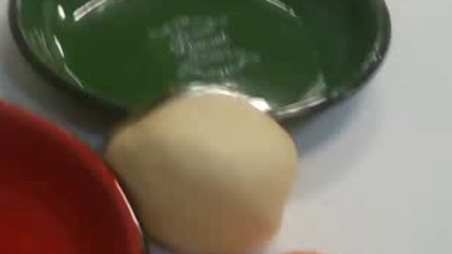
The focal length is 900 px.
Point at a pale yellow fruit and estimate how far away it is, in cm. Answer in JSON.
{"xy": [207, 165], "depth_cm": 39.4}
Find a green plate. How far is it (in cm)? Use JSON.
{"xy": [137, 12], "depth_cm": 57.6}
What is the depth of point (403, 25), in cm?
58.3
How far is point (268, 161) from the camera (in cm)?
40.0
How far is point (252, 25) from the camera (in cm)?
57.1
